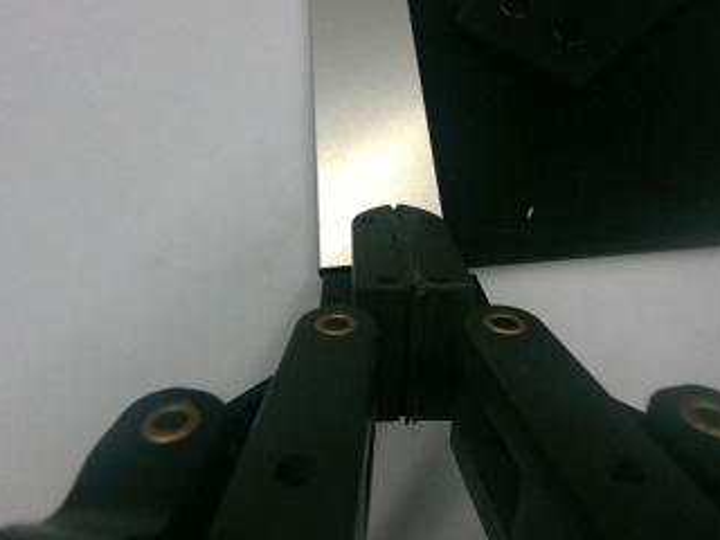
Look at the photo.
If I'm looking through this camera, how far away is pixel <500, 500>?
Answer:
65mm
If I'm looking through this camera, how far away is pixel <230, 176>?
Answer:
127mm
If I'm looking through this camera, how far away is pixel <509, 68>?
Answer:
127mm
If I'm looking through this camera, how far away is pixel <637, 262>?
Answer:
109mm
